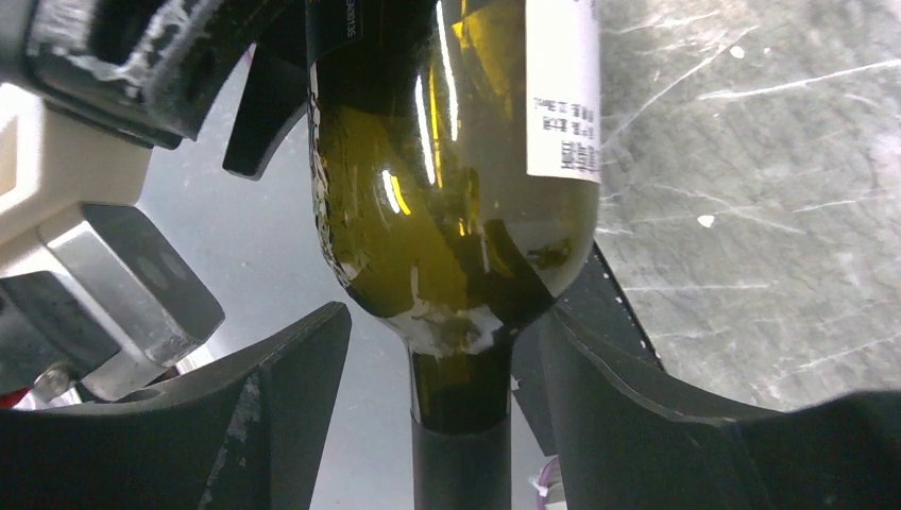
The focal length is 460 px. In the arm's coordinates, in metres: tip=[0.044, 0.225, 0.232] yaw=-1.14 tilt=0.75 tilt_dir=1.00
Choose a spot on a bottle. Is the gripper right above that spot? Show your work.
Bottle: pixel (455, 116)
Spot straight below the gripper: (588, 209)
Gap right in the picture ≈ 0.024 m (measured in the arm's xy plane; from this camera angle, the point appears left of the landing spot)
Gap up in the picture ≈ 0.059 m
Picture right, in the arm's axes = (cos(yaw), sin(yaw)) = (cos(-1.14), sin(-1.14)) = (0.418, -0.909)
Picture up, in the arm's axes = (-sin(yaw), cos(yaw)) = (0.909, 0.418)
Move = gap right × picture right + gap up × picture up = 0.024 × (0.418, -0.909) + 0.059 × (0.909, 0.418) = (0.064, 0.003) m
Goal = tip + move = (0.044, 0.225) + (0.064, 0.003) = (0.108, 0.228) m
Distance to move = √(0.064² + 0.003²) = 0.064 m
Lined up (within 0.02 m)? 0.064 ≥ 0.02, so no
